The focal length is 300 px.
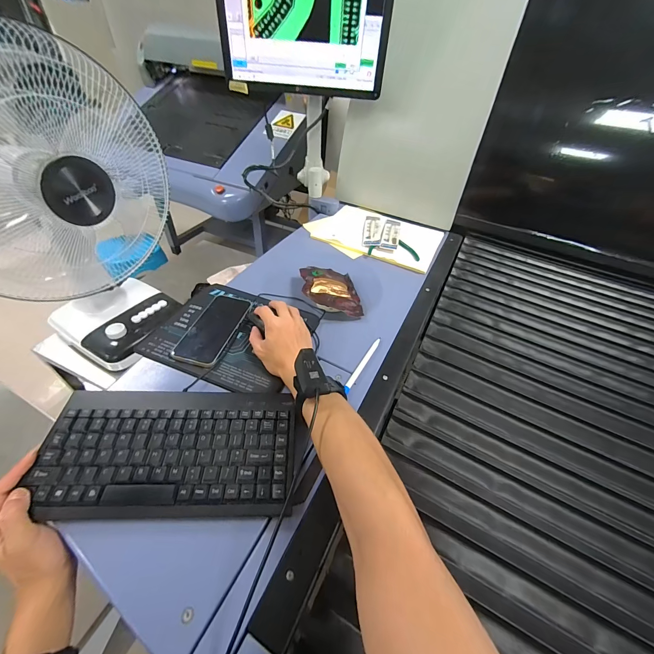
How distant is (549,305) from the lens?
686 mm

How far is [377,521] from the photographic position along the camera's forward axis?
0.228m

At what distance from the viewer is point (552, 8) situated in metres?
0.631

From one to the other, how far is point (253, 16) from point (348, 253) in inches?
20.85

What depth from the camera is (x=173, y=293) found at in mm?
1058

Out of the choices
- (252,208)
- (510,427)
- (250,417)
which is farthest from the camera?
(252,208)

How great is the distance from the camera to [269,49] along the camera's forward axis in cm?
64.7

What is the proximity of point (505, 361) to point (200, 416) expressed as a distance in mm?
513

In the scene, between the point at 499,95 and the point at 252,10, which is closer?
the point at 252,10

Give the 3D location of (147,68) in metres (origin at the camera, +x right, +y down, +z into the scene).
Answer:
(-0.991, -1.426, 1.600)

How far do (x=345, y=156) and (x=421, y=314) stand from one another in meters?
0.573

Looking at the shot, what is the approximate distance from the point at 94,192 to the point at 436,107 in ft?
2.670

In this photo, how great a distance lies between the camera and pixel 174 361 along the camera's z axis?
467 millimetres

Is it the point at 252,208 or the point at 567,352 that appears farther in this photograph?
the point at 252,208

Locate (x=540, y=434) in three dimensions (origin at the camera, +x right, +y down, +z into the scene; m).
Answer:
(0.308, 0.155, 0.440)

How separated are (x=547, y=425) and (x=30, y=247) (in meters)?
1.052

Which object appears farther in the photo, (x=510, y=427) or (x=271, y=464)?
(x=510, y=427)

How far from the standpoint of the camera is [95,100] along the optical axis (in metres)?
0.592

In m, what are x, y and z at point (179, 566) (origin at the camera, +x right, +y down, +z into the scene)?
(-0.146, 0.236, 0.299)

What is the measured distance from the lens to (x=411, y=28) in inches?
26.98

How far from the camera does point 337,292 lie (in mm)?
601

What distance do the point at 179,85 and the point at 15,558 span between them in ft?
7.323

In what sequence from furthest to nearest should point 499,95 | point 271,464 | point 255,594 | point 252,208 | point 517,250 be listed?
point 252,208, point 517,250, point 499,95, point 271,464, point 255,594
